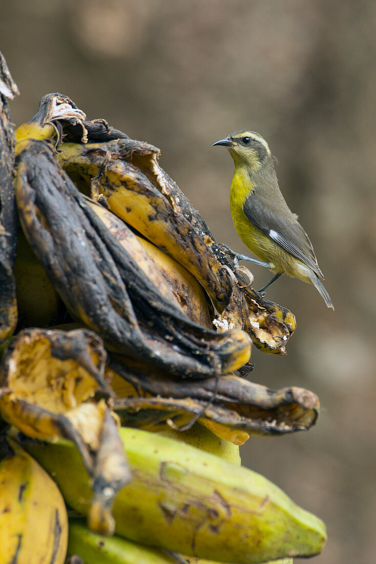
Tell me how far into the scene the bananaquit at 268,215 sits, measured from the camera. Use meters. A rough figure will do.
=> About 0.35 meters.
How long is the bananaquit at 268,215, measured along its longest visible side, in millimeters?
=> About 103 millimeters.
